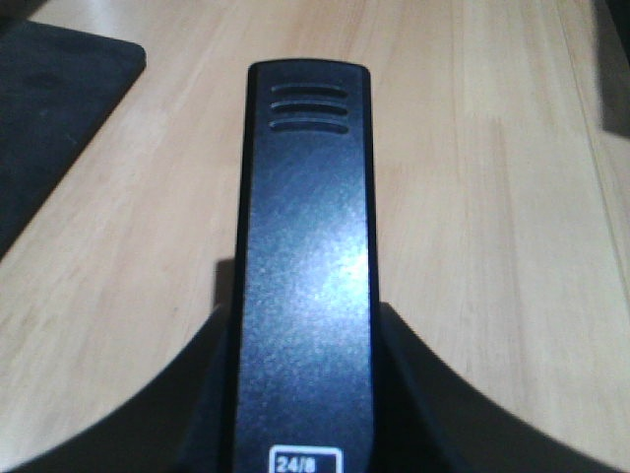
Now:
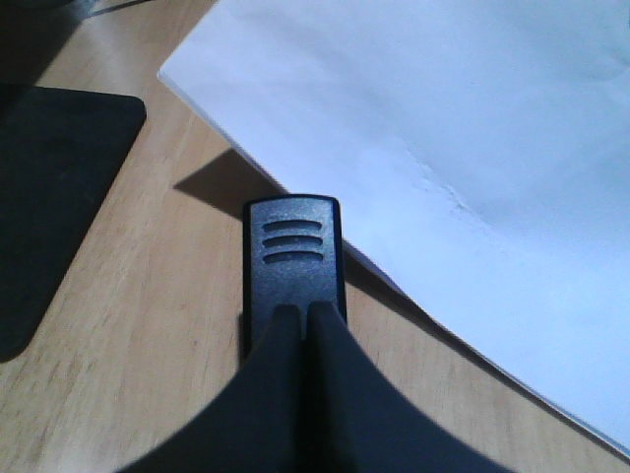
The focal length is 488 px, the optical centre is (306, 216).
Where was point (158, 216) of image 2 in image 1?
[148, 169]
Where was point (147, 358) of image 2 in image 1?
[116, 320]
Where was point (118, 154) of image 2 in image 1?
[110, 98]
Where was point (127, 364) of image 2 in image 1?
[92, 324]
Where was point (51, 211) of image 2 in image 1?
[26, 147]
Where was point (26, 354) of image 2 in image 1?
out of view
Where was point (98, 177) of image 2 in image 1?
[85, 119]
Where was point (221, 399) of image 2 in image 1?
on the gripper
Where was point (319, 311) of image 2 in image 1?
on the gripper
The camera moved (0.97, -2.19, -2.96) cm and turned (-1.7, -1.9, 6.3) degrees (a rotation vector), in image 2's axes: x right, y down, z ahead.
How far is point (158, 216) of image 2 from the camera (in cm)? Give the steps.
Match in image 1: (148, 169)
Lens distortion: small
With the camera's turn undone = (148, 169) rotated by (1.7, 1.9, -6.3) degrees = (160, 172)
Disparity in y = 172 − 216 = -44 px
Pixels from centre = 172 − 216 = -44 px
Depth = (focal length × move down − pixels from centre × move ahead) / disparity = (488 × (-2.19) − (-44) × (-2.96)) / (-44) = (-1068.72 − 130.24) / (-44) = -1198.96 / (-44) = 27.2 cm
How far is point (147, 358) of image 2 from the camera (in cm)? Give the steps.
Match in image 1: (116, 320)
Lens distortion: small
With the camera's turn undone = (116, 320) rotated by (1.7, 1.9, -6.3) degrees = (147, 323)
Disparity in y = 323 − 358 = -35 px
Pixels from centre = 323 − 216 = 107 px
Depth = (focal length × move down − pixels from centre × move ahead) / disparity = (488 × (-2.19) − 107 × (-2.96)) / (-35) = (-1068.72 − (-316.72)) / (-35) = -752 / (-35) = 21.5 cm
